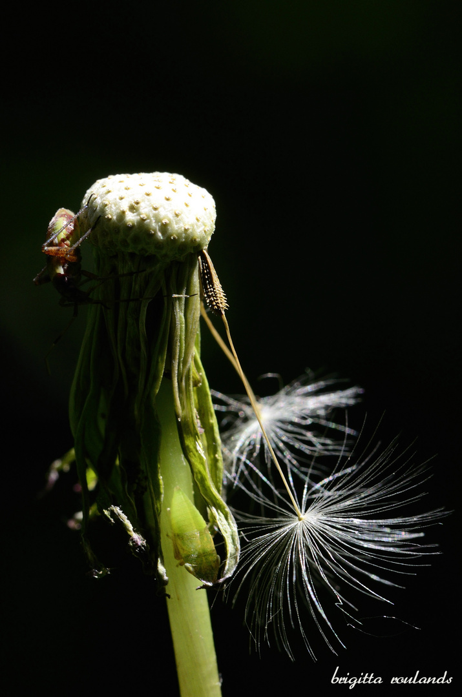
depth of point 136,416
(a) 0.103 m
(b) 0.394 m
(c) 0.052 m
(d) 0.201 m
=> (c)
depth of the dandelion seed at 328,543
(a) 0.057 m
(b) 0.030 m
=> (a)
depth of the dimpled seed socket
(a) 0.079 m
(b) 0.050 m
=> (b)
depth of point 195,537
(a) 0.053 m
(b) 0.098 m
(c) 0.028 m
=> (a)
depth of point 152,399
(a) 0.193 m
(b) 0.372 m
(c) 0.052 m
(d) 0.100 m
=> (c)
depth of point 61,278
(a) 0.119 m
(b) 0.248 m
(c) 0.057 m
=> (c)
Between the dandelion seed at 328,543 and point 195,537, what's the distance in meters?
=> 0.009 m
